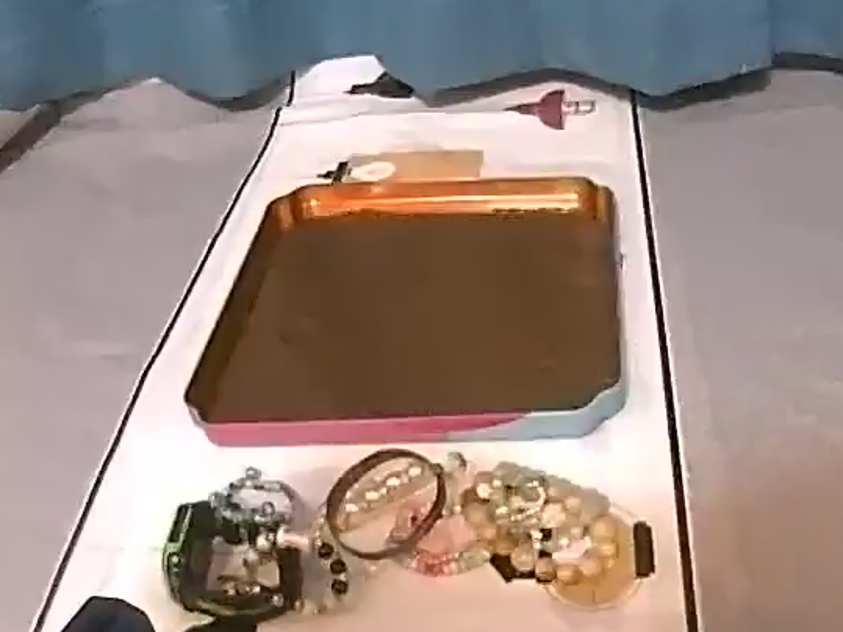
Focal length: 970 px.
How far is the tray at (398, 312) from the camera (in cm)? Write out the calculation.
Real span ≈ 25.4 cm
Edge pixels: (218, 319), (618, 303)
Span in the image = √((618 - 218)² + (319 - 303)²) = 400 px
Depth = focal length · real span / span in the image = 970 · 25.4 / 400 = 61.6 cm
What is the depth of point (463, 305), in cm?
60.7
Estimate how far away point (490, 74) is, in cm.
81.2
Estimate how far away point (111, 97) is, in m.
0.89
